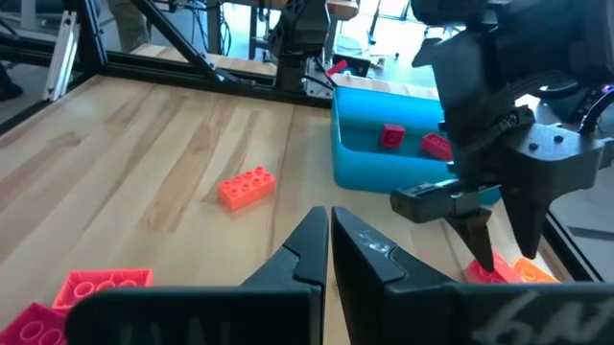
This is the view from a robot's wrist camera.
Query: With the photo rotated by two full turns, is the red-orange block located at column 86, row 282 to the right or left of the orange block located at column 242, row 190?
Result: left
Query: From which side of the photo should a sideways-moving cover start so that the orange block located at column 242, row 190 stays visible longer than the red-orange block located at column 86, row 282, left or right?
Result: left
Query: If this photo were mirrored side-to-side, on which side of centre would the red block located at column 36, row 327 be: left or right?
Result: right
Query: If the camera moved only as far as the orange block located at column 242, row 190 is away, would it still fall short of the red block located at column 36, row 327?
Result: no
